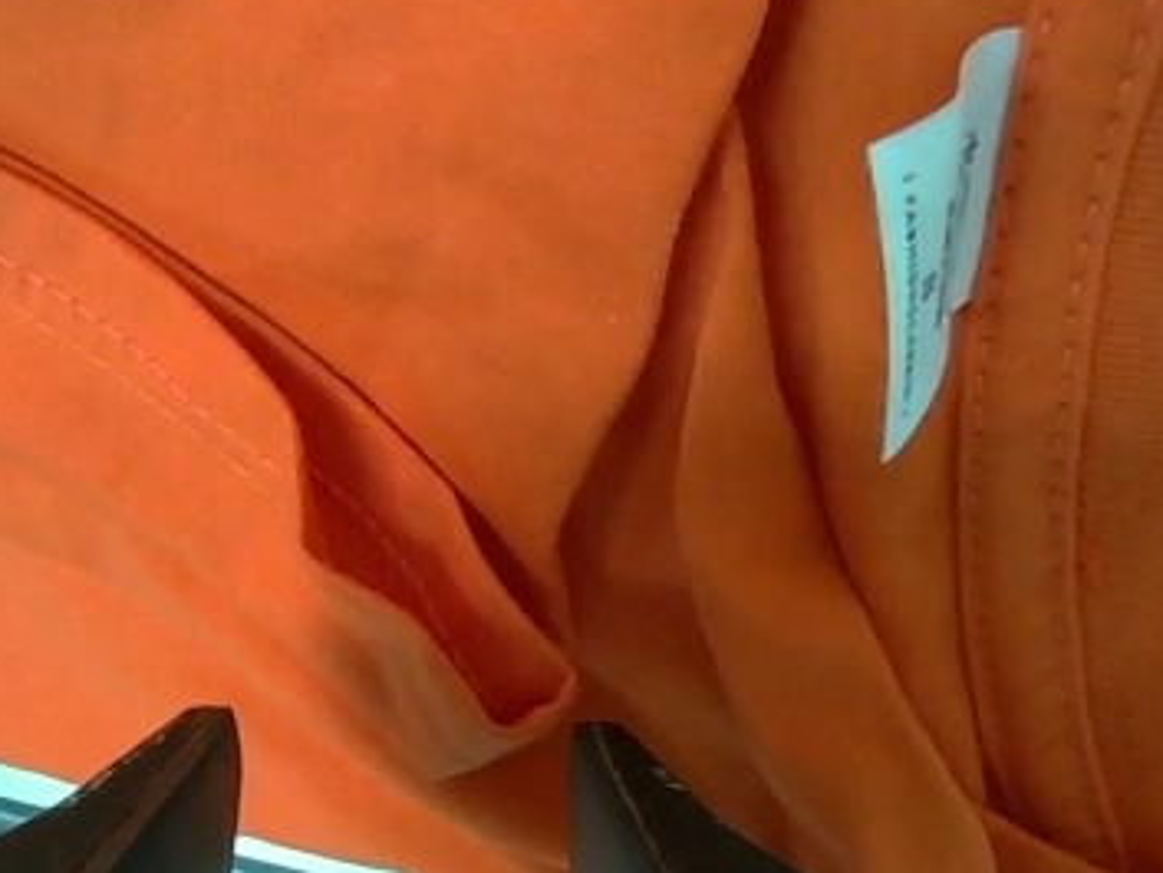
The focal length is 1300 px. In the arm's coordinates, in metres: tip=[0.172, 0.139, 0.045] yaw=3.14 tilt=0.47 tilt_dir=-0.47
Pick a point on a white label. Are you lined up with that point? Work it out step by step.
White label: pixel (934, 172)
Going straight down, the gripper lands at: (448, 680)
Offset right in the image ≈ 0.043 m
Offset up in the image ≈ 0.073 m
Image right, in the arm's axes = (cos(yaw), sin(yaw)) = (cos(3.14), sin(3.14)) = (-1.000, 0.002)
Image up, in the arm's axes = (-sin(yaw), cos(yaw)) = (-0.002, -1.000)
Move = offset right * image right + offset up * image up = 0.043 * (-1.000, 0.002) + 0.073 * (-0.002, -1.000) = (-0.043, -0.073) m
Goal = tip + move = (0.172, 0.139) + (-0.043, -0.073) = (0.129, 0.066) m
Distance to move = sqrt((-0.043)^2 + (-0.073)^2) = 0.085 m
Lined up (within 0.02 m)? 0.085 >= 0.02, so no
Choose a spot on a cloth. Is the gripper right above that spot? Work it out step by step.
Cloth: pixel (41, 275)
Going straight down, the gripper lands at: (448, 680)
Offset right in the image ≈ -0.058 m
Offset up in the image ≈ 0.039 m
Image right, in the arm's axes = (cos(yaw), sin(yaw)) = (cos(3.14), sin(3.14)) = (-1.000, 0.002)
Image up, in the arm's axes = (-sin(yaw), cos(yaw)) = (-0.002, -1.000)
Move = offset right * image right + offset up * image up = -0.058 * (-1.000, 0.002) + 0.039 * (-0.002, -1.000) = (0.058, -0.039) m
Goal = tip + move = (0.172, 0.139) + (0.058, -0.039) = (0.230, 0.100) m
Distance to move = sqrt(0.058^2 + (-0.039)^2) = 0.070 m
Lined up (within 0.02 m)? 0.070 >= 0.02, so no
